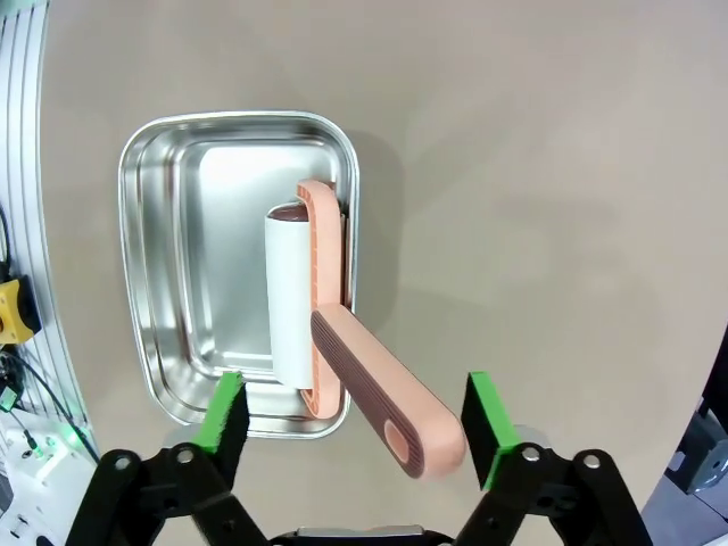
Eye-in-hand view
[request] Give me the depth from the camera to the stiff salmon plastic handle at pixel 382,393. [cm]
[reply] 14.4 centimeters
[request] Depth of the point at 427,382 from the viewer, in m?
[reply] 0.292 meters
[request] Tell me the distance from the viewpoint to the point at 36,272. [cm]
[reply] 41.5 centimeters
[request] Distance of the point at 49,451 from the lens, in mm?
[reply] 464 millimeters
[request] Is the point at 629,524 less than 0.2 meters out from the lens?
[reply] yes
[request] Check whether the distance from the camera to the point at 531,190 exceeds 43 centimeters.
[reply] no
